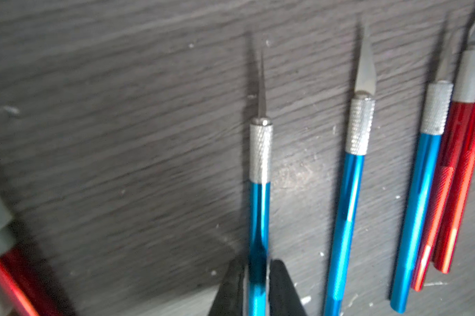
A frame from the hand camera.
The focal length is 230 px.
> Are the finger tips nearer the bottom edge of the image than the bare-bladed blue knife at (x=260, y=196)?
Yes.
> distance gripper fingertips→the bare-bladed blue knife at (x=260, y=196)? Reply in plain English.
It's 0.035 m.
